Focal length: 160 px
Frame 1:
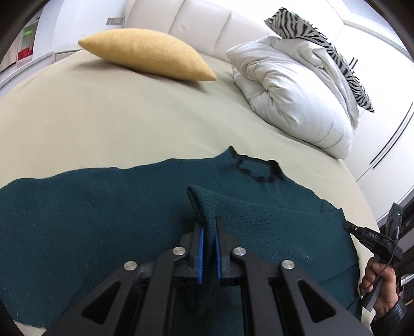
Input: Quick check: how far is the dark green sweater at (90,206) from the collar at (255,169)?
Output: 22cm
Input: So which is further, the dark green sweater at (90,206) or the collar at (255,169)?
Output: the collar
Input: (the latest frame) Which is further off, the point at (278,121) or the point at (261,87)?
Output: the point at (261,87)
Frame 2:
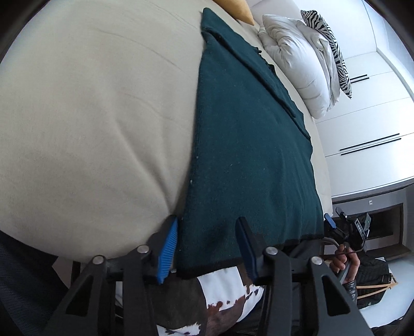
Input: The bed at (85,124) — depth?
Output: 7cm
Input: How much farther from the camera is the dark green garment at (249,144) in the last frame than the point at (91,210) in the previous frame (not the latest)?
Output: 8cm
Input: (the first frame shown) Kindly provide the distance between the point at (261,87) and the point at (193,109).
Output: 36cm
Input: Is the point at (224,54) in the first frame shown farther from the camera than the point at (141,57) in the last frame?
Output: yes
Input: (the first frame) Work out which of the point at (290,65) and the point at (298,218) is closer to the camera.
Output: the point at (298,218)
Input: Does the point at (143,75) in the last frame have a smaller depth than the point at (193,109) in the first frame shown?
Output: yes
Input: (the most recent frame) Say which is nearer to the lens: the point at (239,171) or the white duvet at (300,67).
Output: the point at (239,171)
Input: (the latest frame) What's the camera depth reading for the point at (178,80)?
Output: 12cm
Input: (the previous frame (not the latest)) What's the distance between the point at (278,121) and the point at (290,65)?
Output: 21cm
